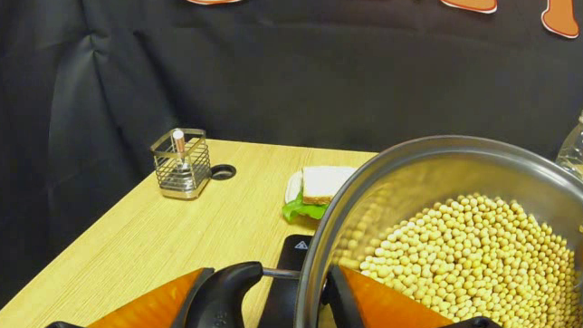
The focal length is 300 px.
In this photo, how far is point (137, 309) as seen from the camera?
9.0 cm

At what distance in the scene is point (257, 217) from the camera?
0.41 meters

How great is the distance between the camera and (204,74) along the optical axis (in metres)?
0.65

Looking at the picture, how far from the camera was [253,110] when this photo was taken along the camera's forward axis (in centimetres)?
68.6

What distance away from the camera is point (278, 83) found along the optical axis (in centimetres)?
63.1

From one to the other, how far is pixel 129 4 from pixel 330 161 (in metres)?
0.66

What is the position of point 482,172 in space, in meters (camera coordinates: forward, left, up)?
(0.206, -0.164, -0.013)

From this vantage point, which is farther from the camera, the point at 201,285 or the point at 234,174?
the point at 234,174

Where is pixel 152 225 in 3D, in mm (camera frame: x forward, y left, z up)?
(371, 197, -105)

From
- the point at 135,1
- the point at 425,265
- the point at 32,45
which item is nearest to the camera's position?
the point at 425,265

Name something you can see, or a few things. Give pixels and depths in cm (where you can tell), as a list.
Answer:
- wire utensil basket [180,163]
- plate [294,187]: 47.4 cm
- steel pot [472,246]

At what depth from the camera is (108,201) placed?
640mm

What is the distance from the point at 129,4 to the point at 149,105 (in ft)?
1.05

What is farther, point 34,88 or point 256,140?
point 256,140

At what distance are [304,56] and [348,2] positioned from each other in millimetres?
167

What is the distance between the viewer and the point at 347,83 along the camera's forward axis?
0.60m

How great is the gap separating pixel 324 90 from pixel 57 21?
2.262 feet

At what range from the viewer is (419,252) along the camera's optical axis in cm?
18.8
